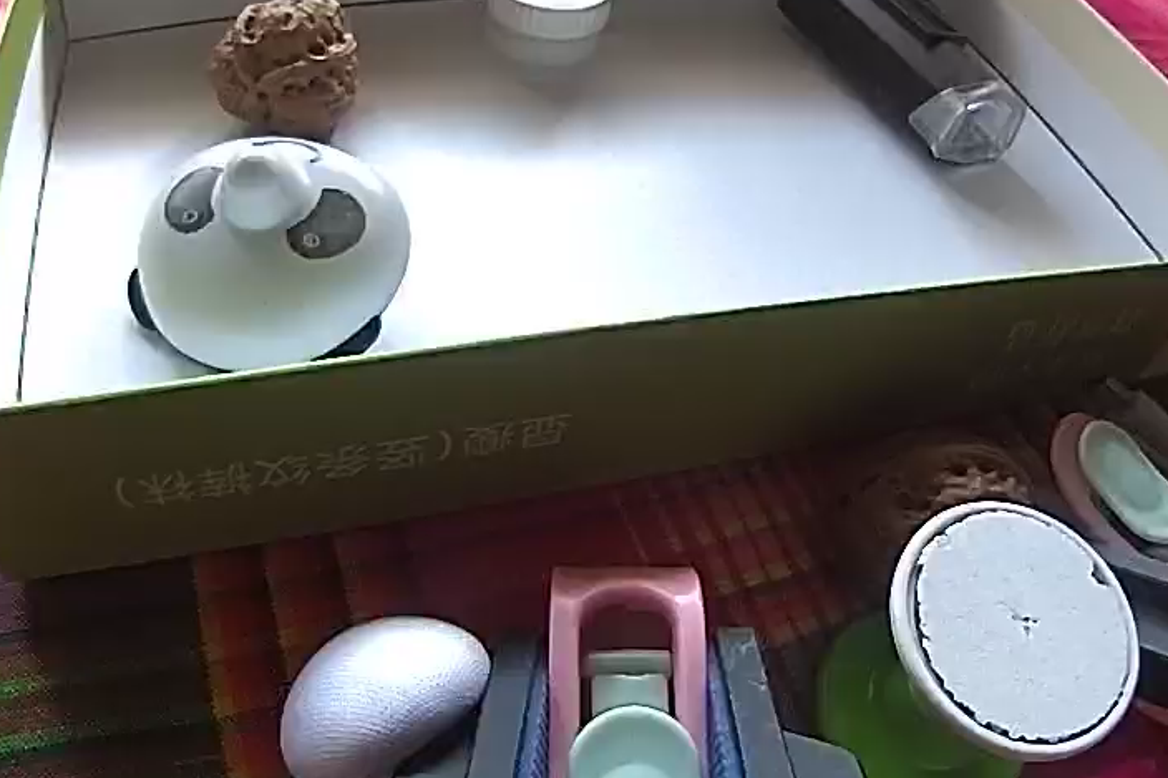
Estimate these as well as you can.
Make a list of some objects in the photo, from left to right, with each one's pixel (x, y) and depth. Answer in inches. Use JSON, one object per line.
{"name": "white panda figurine", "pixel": [259, 252], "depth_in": 5.7}
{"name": "brown walnut", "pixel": [898, 485], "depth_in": 5.3}

